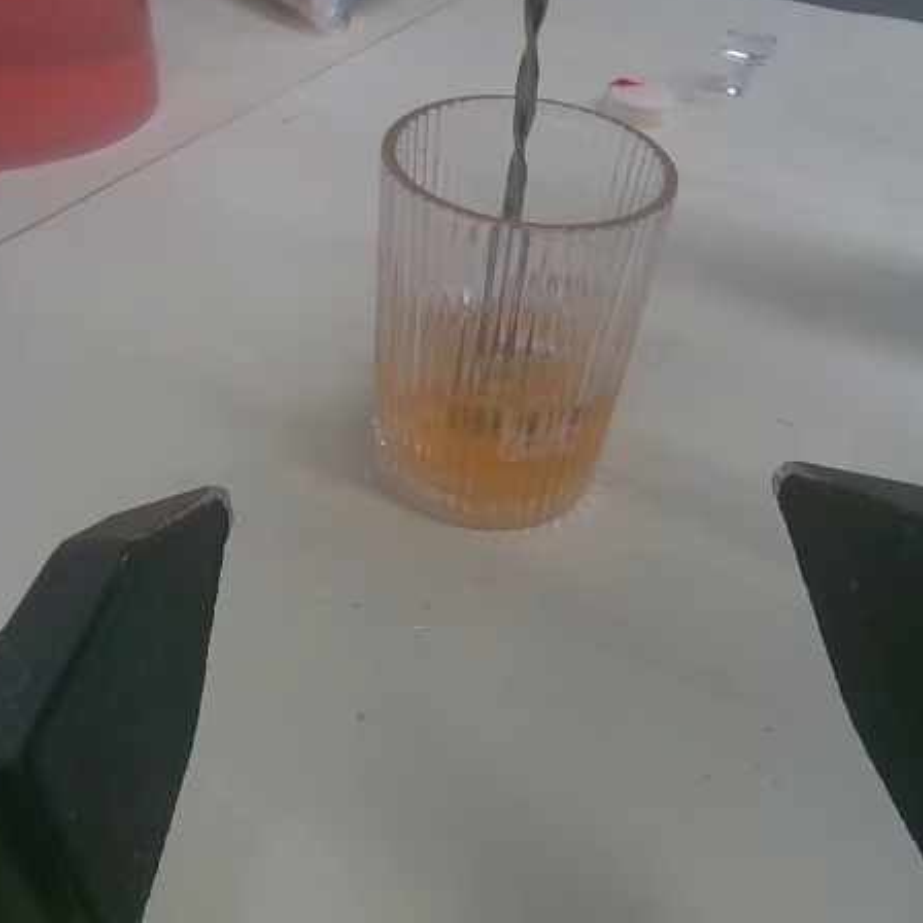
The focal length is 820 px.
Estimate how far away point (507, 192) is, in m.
0.209
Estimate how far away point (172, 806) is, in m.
0.078
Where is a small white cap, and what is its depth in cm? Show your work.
Position in the image: (635, 99)
Edges: (607, 86), (668, 116)
Size in pixels = sqrt((668 - 607)^2 + (116 - 86)^2) = 68 px
Real size: about 3.6 cm
Depth = focal length * real size / size in pixels = 820 * 3.6 / 68 = 43.4 cm
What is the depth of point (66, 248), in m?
0.310
